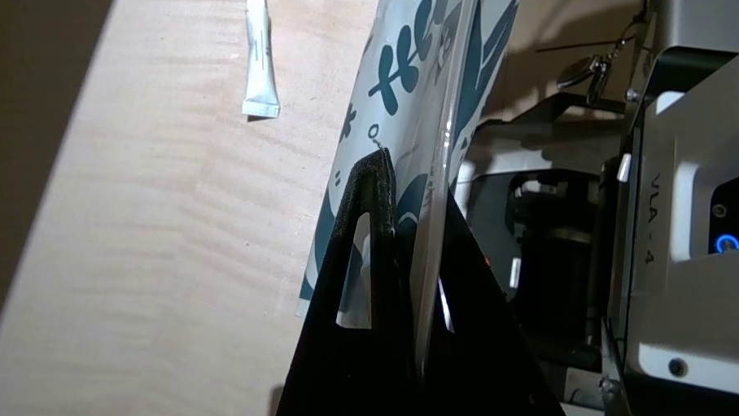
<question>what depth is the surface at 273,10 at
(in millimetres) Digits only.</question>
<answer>289</answer>
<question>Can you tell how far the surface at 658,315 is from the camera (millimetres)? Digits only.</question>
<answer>330</answer>
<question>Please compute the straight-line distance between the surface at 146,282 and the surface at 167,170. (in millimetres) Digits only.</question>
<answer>58</answer>
